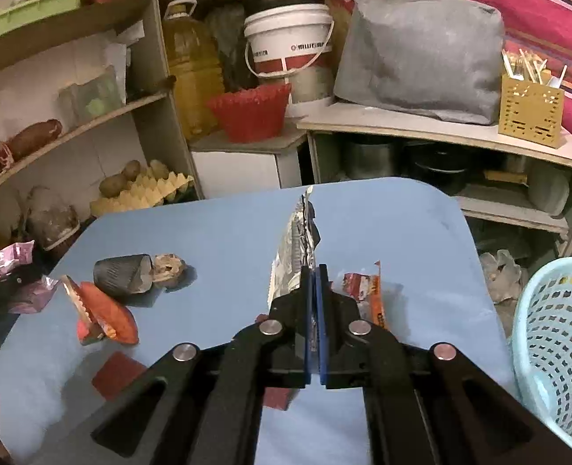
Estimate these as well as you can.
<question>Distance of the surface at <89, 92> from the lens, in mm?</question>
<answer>494 millimetres</answer>
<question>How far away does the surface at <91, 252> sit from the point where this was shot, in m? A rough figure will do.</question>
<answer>0.45 metres</answer>
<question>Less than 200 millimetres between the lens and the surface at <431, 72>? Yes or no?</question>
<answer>no</answer>
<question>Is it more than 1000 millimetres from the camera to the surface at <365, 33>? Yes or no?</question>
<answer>no</answer>
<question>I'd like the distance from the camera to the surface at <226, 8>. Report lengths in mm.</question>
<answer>773 millimetres</answer>
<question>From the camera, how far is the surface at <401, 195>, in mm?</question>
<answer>411 millimetres</answer>
